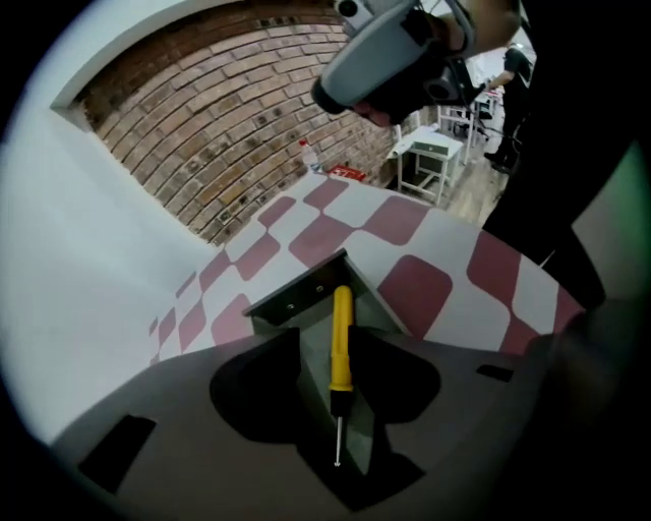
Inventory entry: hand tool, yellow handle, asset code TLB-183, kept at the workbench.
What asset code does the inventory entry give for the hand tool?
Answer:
The asset code given is TLB-183.
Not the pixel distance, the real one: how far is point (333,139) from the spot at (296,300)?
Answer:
0.851 meters.
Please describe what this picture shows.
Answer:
A wrist or gripper camera looks past a yellow-handled screwdriver at a table with a red and white checked surface, with a brick wall and a person in dark clothes behind it.
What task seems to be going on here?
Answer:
A gripper seems to be picking up or putting down a hand tool at a table.
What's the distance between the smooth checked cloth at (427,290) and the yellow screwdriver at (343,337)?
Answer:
0.095 meters.
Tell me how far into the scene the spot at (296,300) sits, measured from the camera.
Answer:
0.141 meters.
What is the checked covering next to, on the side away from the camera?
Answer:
A brick wall
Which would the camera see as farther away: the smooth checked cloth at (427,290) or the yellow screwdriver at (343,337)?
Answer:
The smooth checked cloth.
